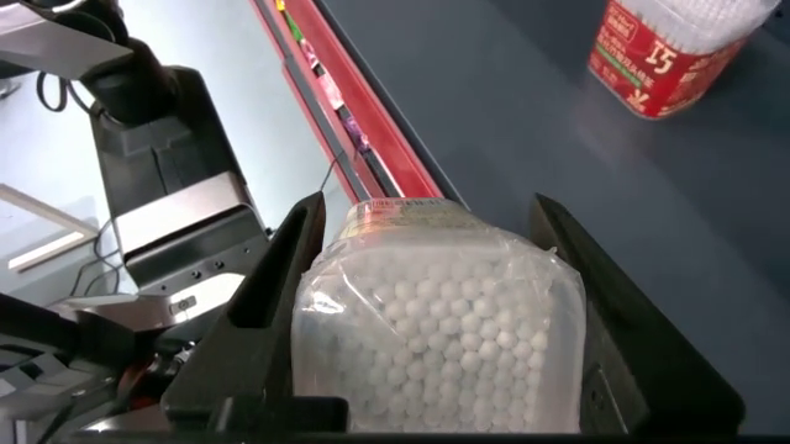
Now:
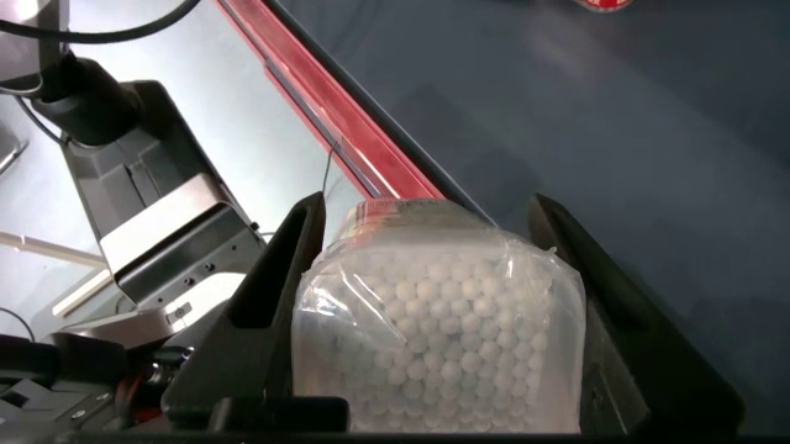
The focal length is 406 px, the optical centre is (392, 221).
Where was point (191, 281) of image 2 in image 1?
[199, 275]
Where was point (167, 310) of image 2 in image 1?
[171, 300]
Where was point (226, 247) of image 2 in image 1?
[239, 248]
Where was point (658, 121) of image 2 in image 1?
[675, 228]
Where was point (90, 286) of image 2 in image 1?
[55, 246]
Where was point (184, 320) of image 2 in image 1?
[187, 312]
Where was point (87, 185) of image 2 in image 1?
[110, 160]
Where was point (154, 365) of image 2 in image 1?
[155, 355]
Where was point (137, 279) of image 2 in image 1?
[145, 263]
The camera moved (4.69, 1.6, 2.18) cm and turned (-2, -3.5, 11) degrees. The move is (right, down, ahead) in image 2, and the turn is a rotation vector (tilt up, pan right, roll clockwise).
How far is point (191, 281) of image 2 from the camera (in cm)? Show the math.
Same point in image 1: (199, 275)
Lens distortion: small
With the camera's turn undone = (199, 275) rotated by (2, 3.5, -11) degrees = (241, 292)
Disparity in x = 241 - 191 = 50 px
Pixels from centre = 241 - 392 = -151 px
Depth = (focal length * move right - pixels from centre * move ahead) / disparity = (406 * 4.69 - (-151) * 2.18) / 50 = (1904.14 - (-329.18)) / 50 = 2233.32 / 50 = 44.7 cm
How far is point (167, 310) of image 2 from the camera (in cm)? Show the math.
Same point in image 1: (171, 300)
Lens distortion: small
With the camera's turn undone = (171, 300) rotated by (2, 3.5, -11) degrees = (220, 320)
Disparity in x = 220 - 167 = 53 px
Pixels from centre = 220 - 392 = -172 px
Depth = (focal length * move right - pixels from centre * move ahead) / disparity = (406 * 4.69 - (-172) * 2.18) / 53 = (1904.14 - (-374.96)) / 53 = 2279.1 / 53 = 43.0 cm
